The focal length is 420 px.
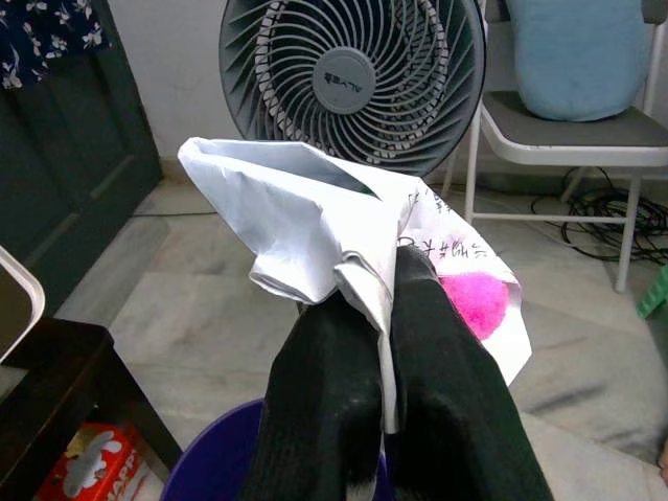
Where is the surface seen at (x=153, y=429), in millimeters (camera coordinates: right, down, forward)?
(-268, 265, 632)

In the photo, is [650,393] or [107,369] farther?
[650,393]

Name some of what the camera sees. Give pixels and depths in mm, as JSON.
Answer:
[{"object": "crumpled paper", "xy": [315, 220], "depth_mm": 75}]

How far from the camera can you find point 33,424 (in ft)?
1.363

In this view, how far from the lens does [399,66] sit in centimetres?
38.9

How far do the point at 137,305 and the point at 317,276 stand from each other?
3.656 feet

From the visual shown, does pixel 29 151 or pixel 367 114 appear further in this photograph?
pixel 29 151

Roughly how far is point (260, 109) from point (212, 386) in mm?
660

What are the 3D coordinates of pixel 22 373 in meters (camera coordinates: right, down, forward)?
(-0.333, 0.132, 0.457)

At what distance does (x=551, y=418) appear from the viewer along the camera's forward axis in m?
0.841

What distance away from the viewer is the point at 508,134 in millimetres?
904

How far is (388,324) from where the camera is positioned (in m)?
0.063

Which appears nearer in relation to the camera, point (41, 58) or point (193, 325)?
point (41, 58)

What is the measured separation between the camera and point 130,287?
1112 mm

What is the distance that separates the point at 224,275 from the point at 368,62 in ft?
2.778

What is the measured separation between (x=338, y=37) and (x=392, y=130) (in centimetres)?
9.9

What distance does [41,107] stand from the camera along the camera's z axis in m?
0.984

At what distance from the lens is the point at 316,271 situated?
0.073 metres
